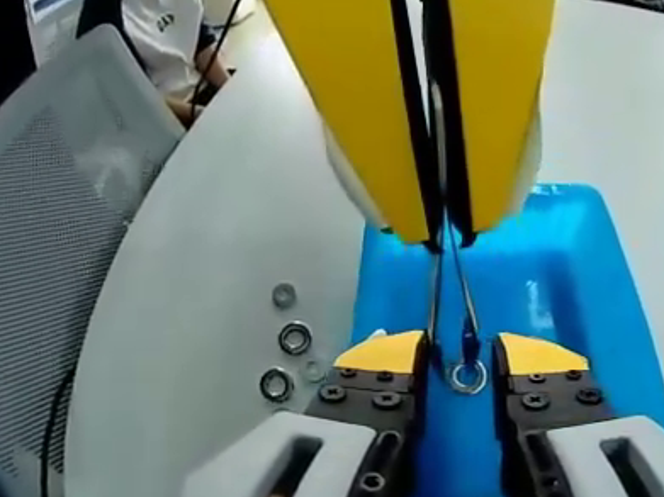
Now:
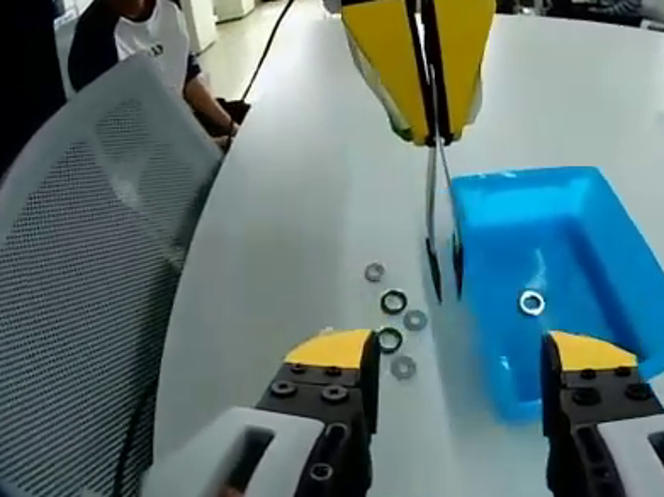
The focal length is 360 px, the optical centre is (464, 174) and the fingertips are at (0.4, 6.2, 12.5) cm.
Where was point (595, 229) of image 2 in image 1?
[583, 268]
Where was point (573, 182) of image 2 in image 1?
[569, 206]
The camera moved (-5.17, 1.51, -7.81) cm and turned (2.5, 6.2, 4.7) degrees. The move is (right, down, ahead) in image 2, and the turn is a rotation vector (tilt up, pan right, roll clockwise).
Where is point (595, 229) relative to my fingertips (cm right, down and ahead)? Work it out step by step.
In image 1: (583, 268)
Lens distortion: small
Corrected for the turn = (583, 268) rotated by (-2.5, -6.2, -4.7) degrees = (550, 273)
Shift in x = 550 - 595 = -45 px
Pixels from centre = 550 - 464 = 86 px
Depth = (focal length * move right - pixels from centre * move ahead) / shift = (360 * (-5.17) - 86 * (-7.81)) / (-45) = (-1861.2 - (-671.66)) / (-45) = -1189.54 / (-45) = 26.4 cm
Right of the camera: about 10.1 cm
Down from the camera: about 4.3 cm
Offset = (right, down, depth) - fingertips = (10.1, 4.3, 26.4) - (0.4, 6.2, 12.5) = (9.7, -1.9, 13.9) cm
Between the fingers? no
